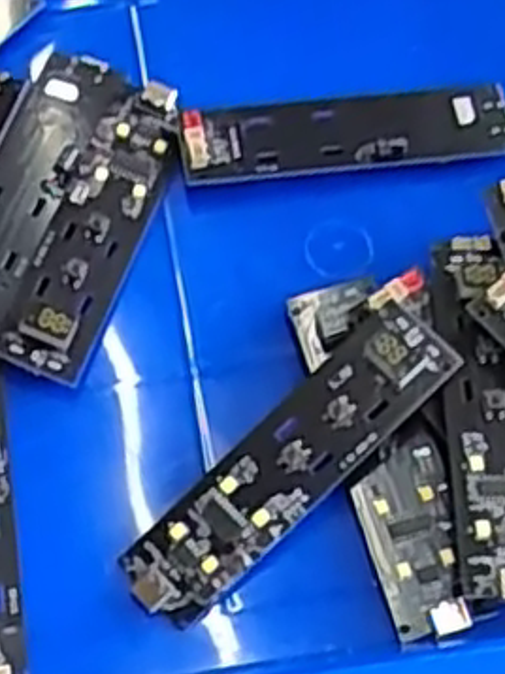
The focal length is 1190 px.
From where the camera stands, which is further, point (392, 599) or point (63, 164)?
point (63, 164)

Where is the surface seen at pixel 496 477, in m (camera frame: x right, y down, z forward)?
(0.056, 0.032, 0.272)

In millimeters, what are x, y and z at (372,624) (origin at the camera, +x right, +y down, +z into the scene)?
(28, 67, 272)

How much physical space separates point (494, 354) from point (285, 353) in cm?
5.3

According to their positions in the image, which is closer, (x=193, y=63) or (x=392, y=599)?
(x=392, y=599)

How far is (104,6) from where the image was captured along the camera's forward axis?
0.38 meters

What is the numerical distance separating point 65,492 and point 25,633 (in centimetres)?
3.6

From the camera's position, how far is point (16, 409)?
0.948ft

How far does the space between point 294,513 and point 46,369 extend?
0.07 metres

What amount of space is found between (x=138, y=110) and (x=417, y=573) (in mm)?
148

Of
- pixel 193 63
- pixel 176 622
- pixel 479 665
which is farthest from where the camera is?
pixel 193 63

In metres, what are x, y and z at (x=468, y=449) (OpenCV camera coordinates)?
(0.050, 0.026, 0.276)

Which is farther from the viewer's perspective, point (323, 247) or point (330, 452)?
point (323, 247)

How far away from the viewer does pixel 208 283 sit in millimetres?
312

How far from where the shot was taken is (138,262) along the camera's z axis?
31.3cm

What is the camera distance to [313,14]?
0.40 m

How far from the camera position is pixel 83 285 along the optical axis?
30.5cm

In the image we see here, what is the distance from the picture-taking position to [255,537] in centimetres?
27.3

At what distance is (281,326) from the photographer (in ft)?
1.01

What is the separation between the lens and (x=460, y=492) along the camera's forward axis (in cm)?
27.3

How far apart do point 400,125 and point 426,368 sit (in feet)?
0.27

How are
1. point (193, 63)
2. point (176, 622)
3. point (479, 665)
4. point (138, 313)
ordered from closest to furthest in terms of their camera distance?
point (479, 665) → point (176, 622) → point (138, 313) → point (193, 63)

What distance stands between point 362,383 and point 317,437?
17 mm
